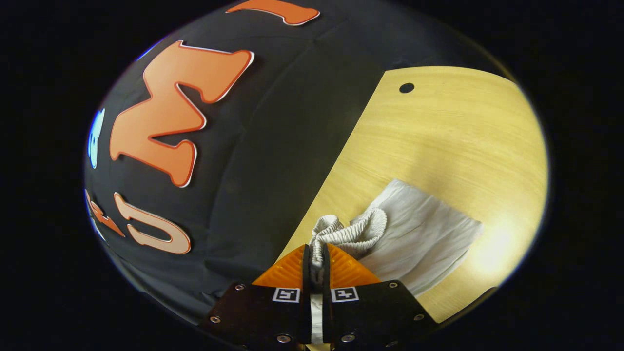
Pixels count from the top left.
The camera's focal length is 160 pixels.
**Report the depth value at the waist at (348, 234). A rough figure will do. Answer in a sentence.**
From where the picture was taken, the waist at (348, 234) is about 6 in away.

**Given 20 in, is the point at (270, 102) nearer the camera than that? (yes/no)**
Yes

**Checking: how far is the waist at (348, 234) from the point at (327, 156)? A rough figure will do. Answer in a sentence.**
The actual distance between the waist at (348, 234) and the point at (327, 156) is close to 14 in.

